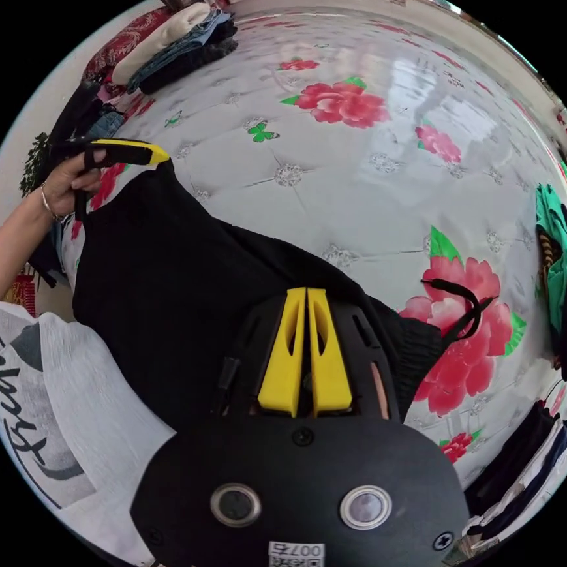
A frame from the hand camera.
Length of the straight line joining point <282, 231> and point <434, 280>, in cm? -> Around 16.4 cm.
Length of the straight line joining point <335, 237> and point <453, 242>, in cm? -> Around 13.9 cm.
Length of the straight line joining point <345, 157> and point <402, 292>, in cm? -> Around 15.9 cm.
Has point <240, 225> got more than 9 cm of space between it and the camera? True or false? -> True.
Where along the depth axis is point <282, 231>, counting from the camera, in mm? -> Around 179 mm.
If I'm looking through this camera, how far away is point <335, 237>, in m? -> Around 0.169 m.
